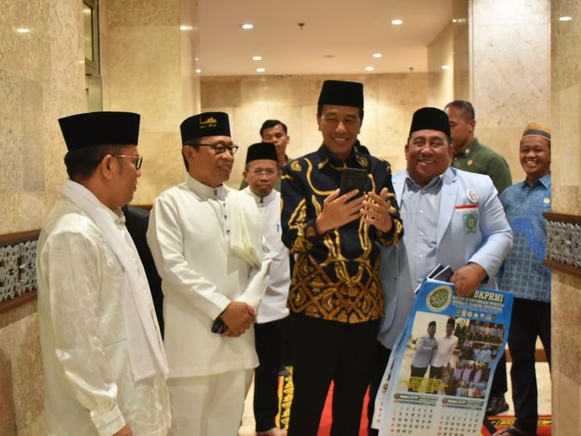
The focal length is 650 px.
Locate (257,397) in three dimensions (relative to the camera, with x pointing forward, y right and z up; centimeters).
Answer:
(388, -20, -107)

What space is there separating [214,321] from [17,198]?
1008mm

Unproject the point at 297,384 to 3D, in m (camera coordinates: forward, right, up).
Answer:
(2.69, 0.03, -0.69)

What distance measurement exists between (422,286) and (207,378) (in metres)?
1.03

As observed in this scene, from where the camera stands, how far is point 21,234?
7.06 ft

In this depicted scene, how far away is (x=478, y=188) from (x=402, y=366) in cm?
90

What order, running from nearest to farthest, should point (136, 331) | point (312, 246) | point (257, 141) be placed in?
1. point (136, 331)
2. point (312, 246)
3. point (257, 141)

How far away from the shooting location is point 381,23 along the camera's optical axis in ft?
30.2

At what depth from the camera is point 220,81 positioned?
44.5ft

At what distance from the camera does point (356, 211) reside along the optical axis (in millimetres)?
2520

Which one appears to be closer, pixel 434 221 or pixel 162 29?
pixel 434 221

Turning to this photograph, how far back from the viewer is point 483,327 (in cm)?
271

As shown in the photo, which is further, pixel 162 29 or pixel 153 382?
pixel 162 29

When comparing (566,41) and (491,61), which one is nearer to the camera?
(566,41)

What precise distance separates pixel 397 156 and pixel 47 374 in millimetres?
12141

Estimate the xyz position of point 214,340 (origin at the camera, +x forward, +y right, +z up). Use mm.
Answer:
(2831, -334, -533)

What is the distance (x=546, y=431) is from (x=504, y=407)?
393 mm

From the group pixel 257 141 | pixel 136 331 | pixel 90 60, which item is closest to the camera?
pixel 136 331

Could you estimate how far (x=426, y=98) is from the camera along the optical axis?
13.7 m

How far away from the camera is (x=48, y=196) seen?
8.11 feet

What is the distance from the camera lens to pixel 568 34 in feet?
8.93

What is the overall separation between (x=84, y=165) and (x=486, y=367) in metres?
1.82

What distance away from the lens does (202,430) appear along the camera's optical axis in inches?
113
